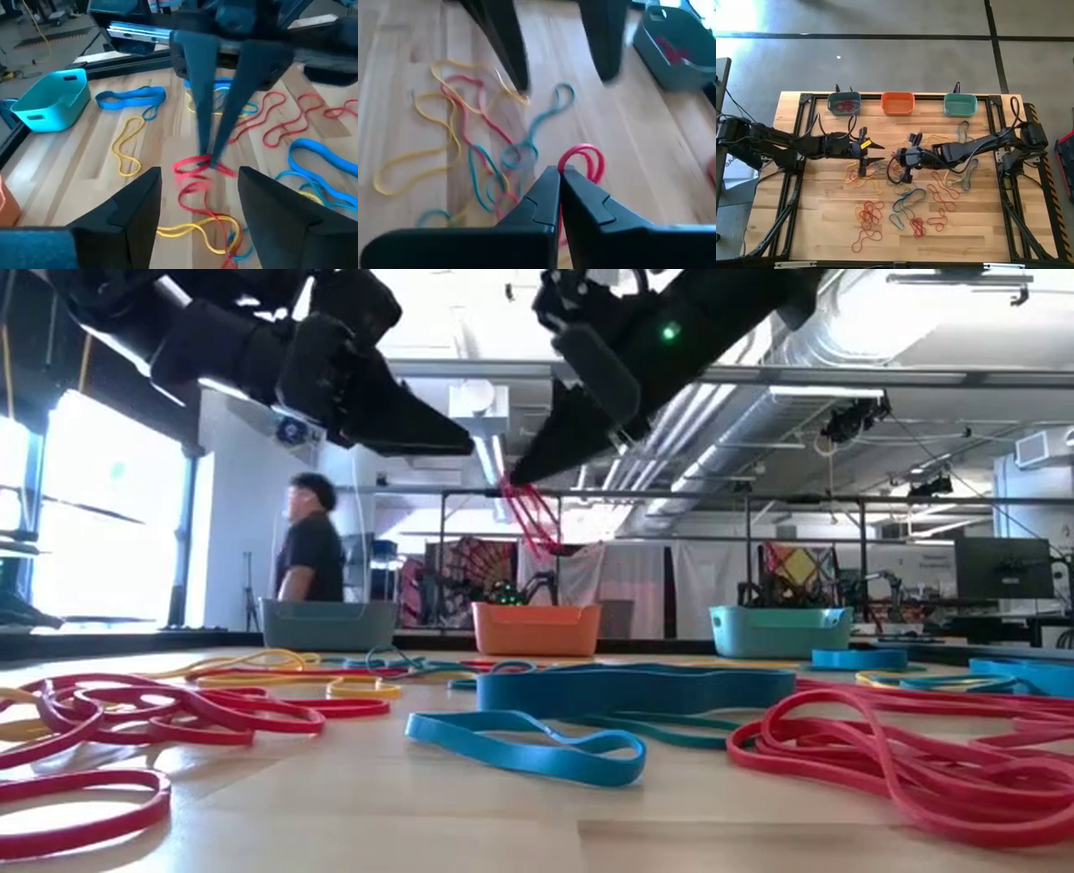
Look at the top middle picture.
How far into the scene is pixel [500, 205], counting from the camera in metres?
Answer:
0.228 meters.
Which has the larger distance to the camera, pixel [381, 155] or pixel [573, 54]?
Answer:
Pixel [573, 54].
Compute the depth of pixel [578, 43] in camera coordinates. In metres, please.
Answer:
0.395 meters.
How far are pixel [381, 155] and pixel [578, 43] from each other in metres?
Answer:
0.321 meters.
